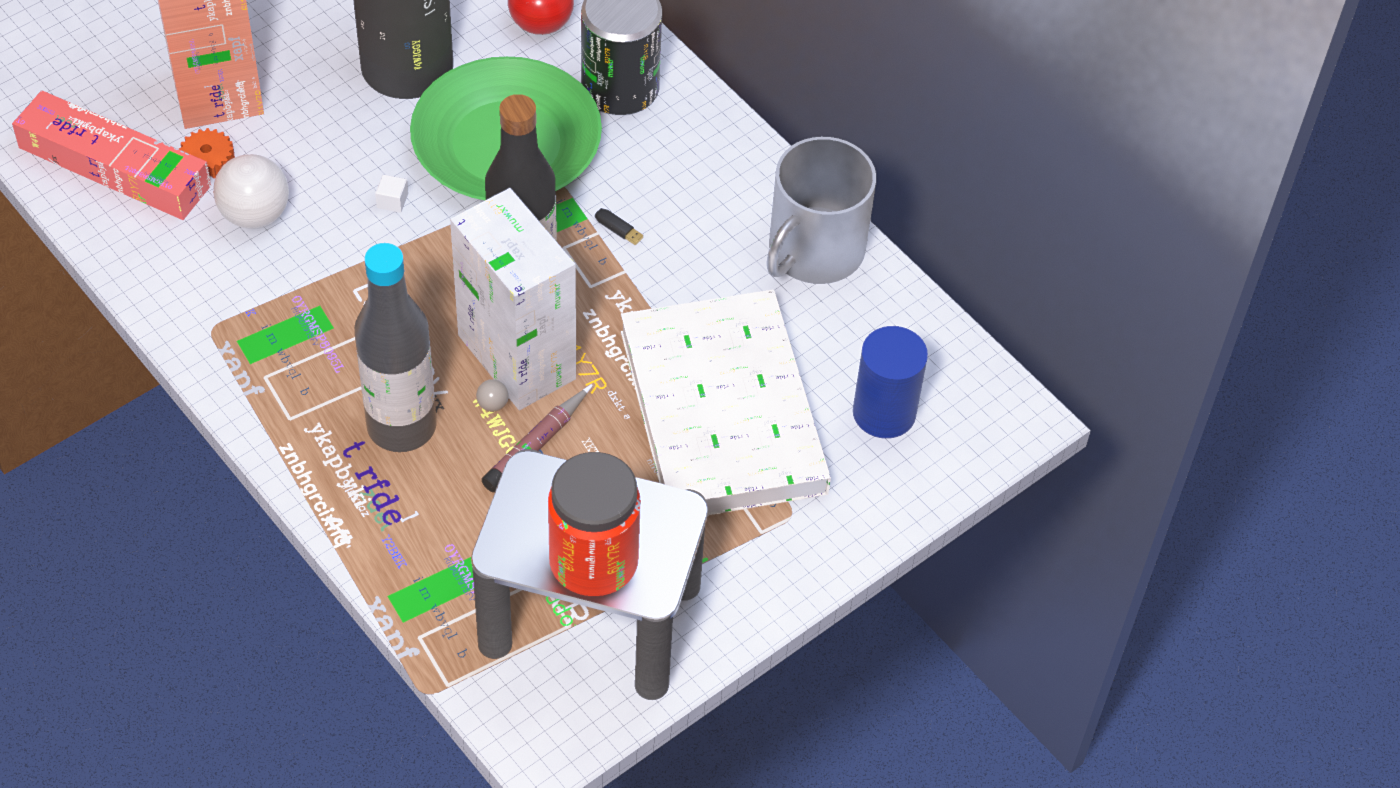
which farther the book located at (725, 402) or the spot at (834, 726)	The spot at (834, 726).
which farther the box located at (112, 154) or the spot at (501, 553)	The box located at (112, 154).
depth of the block located at (391, 193)	2.27 m.
the spot at (547, 340) z-depth	2.12 m.
depth difference (the spot at (197, 638) farther than the spot at (626, 12))	0.69 m.
